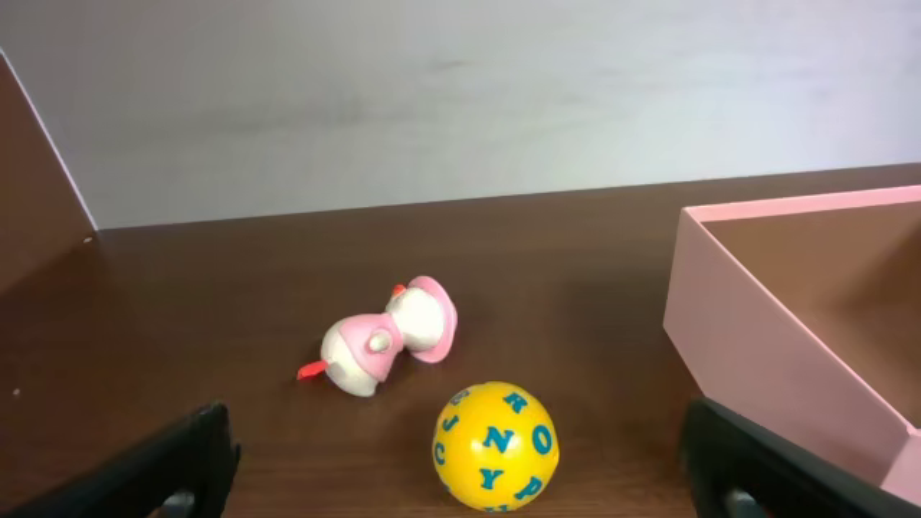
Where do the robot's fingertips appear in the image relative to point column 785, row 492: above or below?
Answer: Above
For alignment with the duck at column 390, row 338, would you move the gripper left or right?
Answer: left
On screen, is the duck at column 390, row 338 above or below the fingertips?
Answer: Above
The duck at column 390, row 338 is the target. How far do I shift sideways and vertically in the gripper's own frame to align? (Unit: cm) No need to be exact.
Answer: 5 to the left and 12 down
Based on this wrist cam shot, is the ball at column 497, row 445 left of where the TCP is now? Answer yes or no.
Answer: No
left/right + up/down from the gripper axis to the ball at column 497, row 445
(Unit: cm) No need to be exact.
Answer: 2 to the right and 11 down
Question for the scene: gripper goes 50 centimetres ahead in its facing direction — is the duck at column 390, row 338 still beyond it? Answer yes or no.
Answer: No
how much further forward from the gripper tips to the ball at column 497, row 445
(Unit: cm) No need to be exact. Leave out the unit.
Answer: 10
